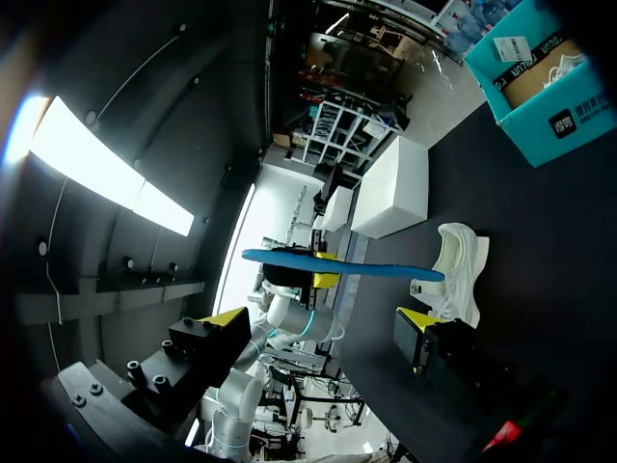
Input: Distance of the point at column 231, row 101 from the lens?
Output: 10.3 feet.
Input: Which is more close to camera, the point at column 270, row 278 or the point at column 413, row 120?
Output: The point at column 270, row 278.
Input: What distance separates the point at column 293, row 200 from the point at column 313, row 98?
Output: 8.9 feet.
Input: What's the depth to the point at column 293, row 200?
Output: 16.7 feet.
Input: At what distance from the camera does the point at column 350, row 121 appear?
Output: 12.5 feet.
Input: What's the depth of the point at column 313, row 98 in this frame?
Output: 9.2 feet.
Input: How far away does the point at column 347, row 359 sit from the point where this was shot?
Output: 2.7 feet.
